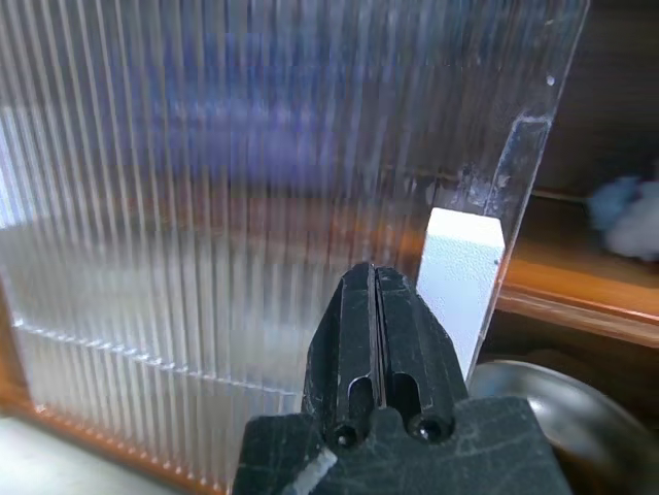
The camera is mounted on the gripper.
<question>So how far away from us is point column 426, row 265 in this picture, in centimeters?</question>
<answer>Somewhere near 12.3 centimeters.</answer>
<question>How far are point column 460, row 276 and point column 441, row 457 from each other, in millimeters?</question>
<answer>About 66 millimeters.</answer>
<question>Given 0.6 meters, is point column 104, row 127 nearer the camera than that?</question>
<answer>yes</answer>
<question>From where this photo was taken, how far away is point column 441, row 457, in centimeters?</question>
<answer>The depth is 6.2 centimeters.</answer>
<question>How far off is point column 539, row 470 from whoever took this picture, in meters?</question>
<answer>0.061 meters from the camera.</answer>
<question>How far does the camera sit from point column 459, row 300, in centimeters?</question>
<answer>Somewhere near 12.2 centimeters.</answer>
